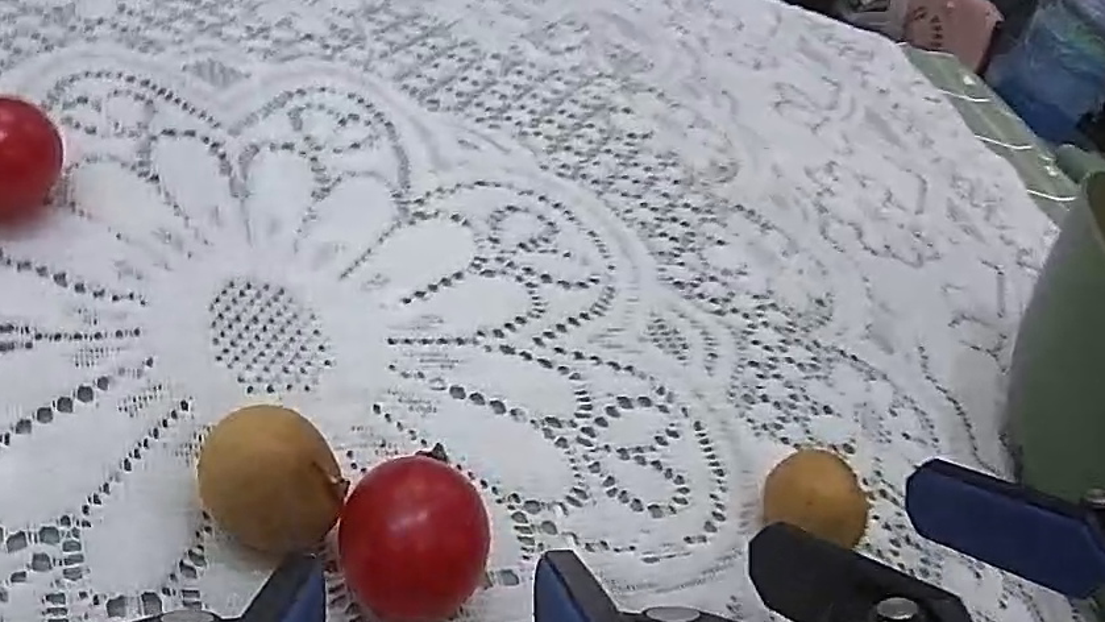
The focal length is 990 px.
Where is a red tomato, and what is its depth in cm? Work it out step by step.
Pixel: (415, 535)
Edges: (339, 541), (489, 541)
Apparent size = 489 - 339 = 150 px
Physical size ≈ 2.7 cm
Distance = focal length × physical size / apparent size = 990 × 2.7 / 150 = 17.8 cm
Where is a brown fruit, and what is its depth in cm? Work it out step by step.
Pixel: (269, 476)
Edges: (207, 436), (333, 520)
Apparent size = √((333 - 207)² + (520 - 436)²) = 151 px
Physical size ≈ 2.8 cm
Distance = focal length × physical size / apparent size = 990 × 2.8 / 151 = 18.4 cm
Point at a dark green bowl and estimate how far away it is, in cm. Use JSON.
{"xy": [1103, 405], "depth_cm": 22.8}
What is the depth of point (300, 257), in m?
0.249
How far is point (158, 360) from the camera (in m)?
0.208
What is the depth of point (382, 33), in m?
0.351
